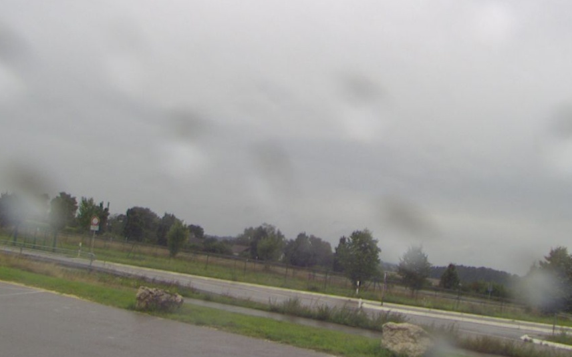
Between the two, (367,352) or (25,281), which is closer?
(367,352)

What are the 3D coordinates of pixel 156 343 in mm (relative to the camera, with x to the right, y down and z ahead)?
(-1863, 2291, 9335)

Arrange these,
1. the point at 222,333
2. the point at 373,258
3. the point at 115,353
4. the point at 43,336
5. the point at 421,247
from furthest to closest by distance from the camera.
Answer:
1. the point at 421,247
2. the point at 373,258
3. the point at 222,333
4. the point at 43,336
5. the point at 115,353

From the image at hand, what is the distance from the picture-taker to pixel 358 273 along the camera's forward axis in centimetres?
4779

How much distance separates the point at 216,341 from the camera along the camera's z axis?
10364 millimetres

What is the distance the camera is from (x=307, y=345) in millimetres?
10990

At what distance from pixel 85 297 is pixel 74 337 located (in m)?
5.74

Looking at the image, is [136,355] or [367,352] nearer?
[136,355]

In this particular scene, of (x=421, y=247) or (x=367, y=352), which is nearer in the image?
(x=367, y=352)

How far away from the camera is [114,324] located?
10.8 meters

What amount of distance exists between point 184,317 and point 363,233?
36.8 meters

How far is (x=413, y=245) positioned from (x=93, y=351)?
73.2m

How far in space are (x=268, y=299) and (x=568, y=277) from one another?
28.3m

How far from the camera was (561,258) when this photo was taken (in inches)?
2016

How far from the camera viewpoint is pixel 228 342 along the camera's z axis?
10.3 metres

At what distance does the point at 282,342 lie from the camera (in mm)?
11116

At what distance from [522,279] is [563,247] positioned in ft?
44.4

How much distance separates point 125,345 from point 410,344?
4575 mm

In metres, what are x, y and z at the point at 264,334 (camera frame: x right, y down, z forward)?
(-0.39, 2.76, 11.86)

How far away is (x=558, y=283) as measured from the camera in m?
50.8

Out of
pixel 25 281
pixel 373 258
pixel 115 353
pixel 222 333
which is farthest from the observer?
pixel 373 258

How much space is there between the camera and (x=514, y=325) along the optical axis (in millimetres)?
35321

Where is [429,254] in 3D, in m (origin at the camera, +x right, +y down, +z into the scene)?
(17.16, 8.77, 78.18)
